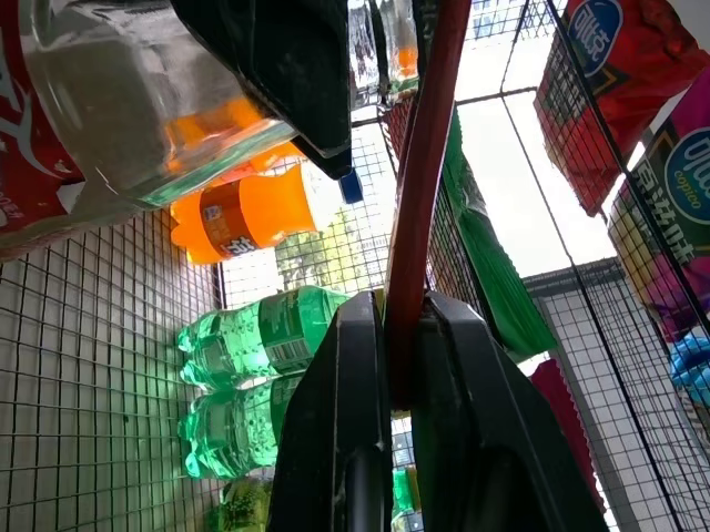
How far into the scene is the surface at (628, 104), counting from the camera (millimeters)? It's about 292 millimeters away.
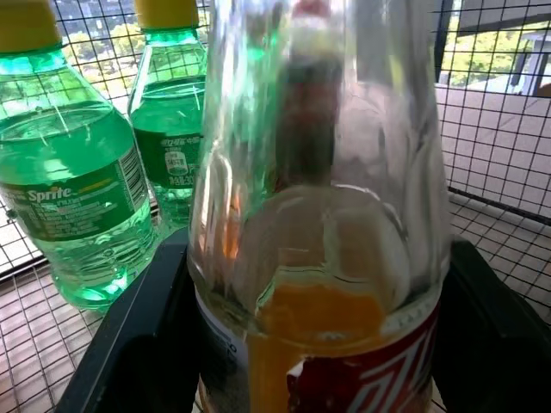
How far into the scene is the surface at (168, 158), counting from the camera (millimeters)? It's about 167 millimeters away.
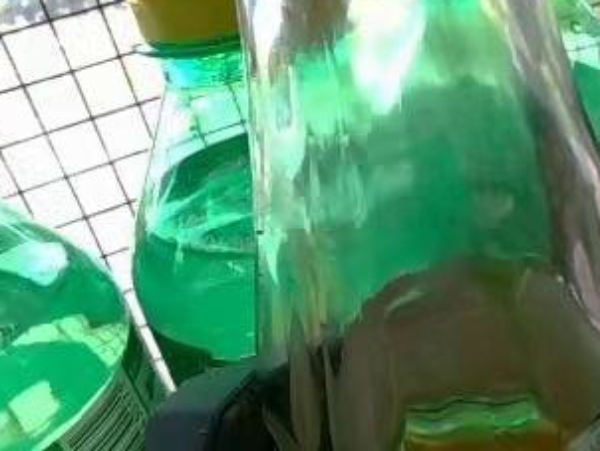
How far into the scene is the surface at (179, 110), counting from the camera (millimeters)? It's about 136 millimeters away.
